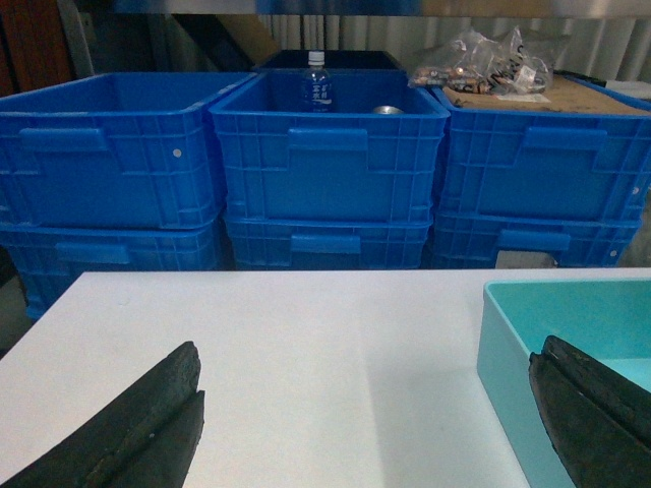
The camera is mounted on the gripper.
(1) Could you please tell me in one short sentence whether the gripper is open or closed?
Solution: The gripper is open.
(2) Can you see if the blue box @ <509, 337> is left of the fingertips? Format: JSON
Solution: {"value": false}
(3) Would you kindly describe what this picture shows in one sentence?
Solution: Two dark gripper fingers reach over a white surface with a teal container on the right, while stacked blue crates stand behind it, with a clear bottle and a crumpled clear plastic bag among them.
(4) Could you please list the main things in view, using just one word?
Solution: Bins
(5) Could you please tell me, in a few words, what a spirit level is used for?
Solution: Checking that surfaces are level
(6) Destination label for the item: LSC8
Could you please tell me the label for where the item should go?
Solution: The item should go to LSC8.
